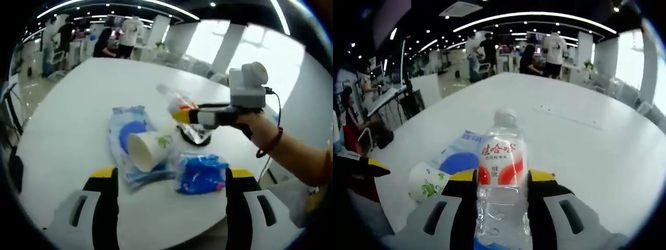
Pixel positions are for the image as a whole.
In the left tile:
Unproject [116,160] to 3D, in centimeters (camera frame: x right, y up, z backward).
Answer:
(-10.6, -7.7, -18.8)

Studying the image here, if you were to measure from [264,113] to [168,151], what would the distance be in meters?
0.191

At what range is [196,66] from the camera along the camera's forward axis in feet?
7.467

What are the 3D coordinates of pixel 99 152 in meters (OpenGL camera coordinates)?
(-0.151, -0.064, -0.192)

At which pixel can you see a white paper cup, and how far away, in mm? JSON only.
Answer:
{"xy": [147, 148], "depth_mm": 160}

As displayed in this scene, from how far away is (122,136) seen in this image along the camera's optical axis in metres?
0.236

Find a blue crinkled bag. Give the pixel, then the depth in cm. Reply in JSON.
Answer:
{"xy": [200, 173], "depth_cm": 22.4}

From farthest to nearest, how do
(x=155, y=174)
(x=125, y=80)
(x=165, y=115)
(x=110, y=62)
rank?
(x=110, y=62) → (x=125, y=80) → (x=165, y=115) → (x=155, y=174)

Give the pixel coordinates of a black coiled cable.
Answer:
(197, 143)

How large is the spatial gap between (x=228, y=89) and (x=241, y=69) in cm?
157.3

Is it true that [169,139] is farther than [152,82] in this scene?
No

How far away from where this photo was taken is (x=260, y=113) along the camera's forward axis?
0.466 ft

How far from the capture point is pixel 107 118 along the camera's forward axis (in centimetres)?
27.2

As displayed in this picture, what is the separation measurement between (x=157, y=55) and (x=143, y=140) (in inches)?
123.56

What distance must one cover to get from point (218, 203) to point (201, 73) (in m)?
2.627

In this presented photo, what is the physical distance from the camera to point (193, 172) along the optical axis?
21.7 centimetres

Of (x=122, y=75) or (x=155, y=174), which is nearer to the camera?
(x=155, y=174)

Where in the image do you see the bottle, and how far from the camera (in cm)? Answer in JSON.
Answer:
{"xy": [175, 100], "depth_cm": 23.5}

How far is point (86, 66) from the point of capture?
511 millimetres

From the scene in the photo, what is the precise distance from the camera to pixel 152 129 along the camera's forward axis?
29.8cm

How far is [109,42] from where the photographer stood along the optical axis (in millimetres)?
1686
